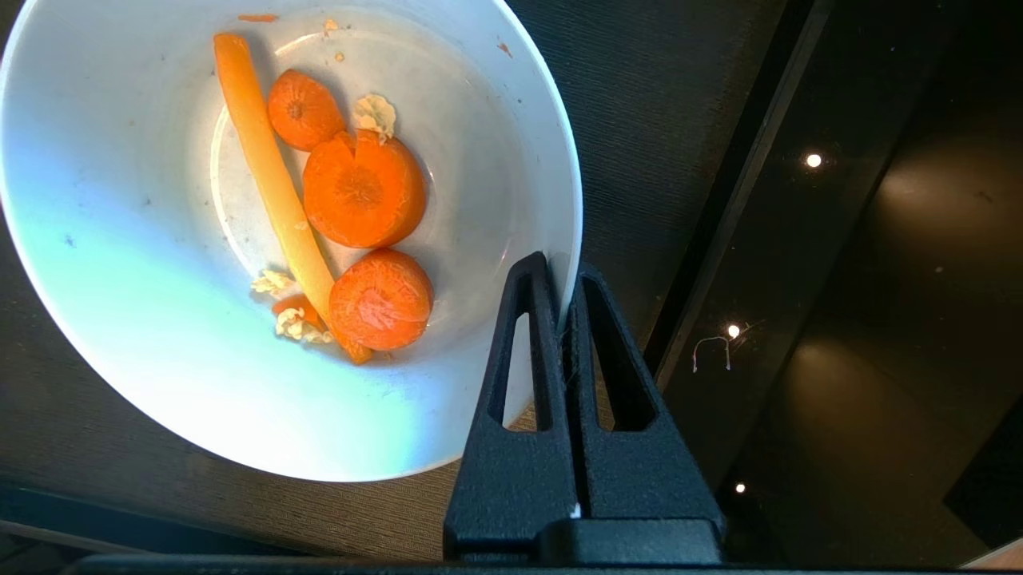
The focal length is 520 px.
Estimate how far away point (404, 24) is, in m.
0.132
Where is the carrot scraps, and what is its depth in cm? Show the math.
Location: (352, 208)
Opposite edges: (303, 189), (426, 189)
Apparent span = 426 - 303 = 123 px
Actual span ≈ 3.4 cm
Depth = focal length · actual span / apparent span = 520 · 3.4 / 123 = 14.4 cm
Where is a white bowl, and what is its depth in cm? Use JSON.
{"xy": [264, 240], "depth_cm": 15.4}
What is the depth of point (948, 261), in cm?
15.4
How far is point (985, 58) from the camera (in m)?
0.136
